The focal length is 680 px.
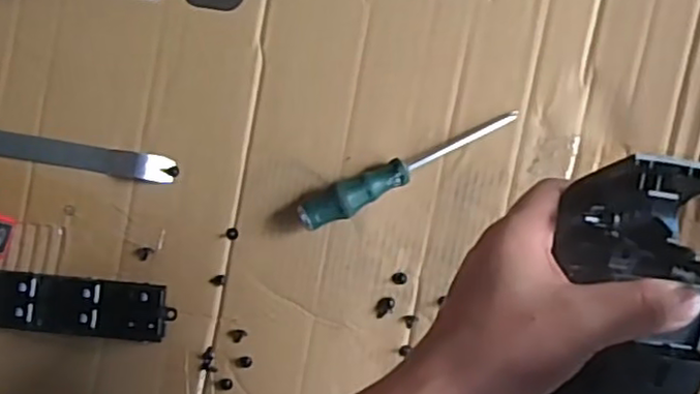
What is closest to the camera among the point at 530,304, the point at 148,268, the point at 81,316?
the point at 530,304

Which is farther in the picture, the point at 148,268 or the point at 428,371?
the point at 148,268

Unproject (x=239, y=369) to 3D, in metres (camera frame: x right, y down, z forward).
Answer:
(-0.096, 0.150, 0.570)

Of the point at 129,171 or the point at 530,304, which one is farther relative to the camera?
the point at 129,171

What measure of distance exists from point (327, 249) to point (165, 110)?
19.1 cm

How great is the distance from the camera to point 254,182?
0.59 meters

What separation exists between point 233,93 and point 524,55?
24.5 centimetres

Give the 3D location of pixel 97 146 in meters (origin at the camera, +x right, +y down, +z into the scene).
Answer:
(-0.228, -0.046, 0.587)

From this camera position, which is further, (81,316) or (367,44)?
(367,44)

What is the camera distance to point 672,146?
58.8 cm

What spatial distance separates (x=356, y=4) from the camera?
0.60 m

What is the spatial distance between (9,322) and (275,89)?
302 millimetres

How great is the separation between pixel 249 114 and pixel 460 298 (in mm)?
337

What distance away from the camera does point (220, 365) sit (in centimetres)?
56.9

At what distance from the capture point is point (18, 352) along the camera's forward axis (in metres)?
0.56

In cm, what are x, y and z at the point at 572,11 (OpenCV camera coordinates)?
(17.5, -14.8, 60.1)

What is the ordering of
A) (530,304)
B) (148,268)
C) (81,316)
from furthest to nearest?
(148,268) > (81,316) > (530,304)

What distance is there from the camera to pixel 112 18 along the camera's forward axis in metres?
0.60

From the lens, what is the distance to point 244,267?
588 mm

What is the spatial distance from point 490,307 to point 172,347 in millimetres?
352

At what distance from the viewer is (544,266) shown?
1.042ft

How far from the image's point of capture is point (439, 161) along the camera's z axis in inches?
23.61

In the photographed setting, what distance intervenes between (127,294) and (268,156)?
172 millimetres
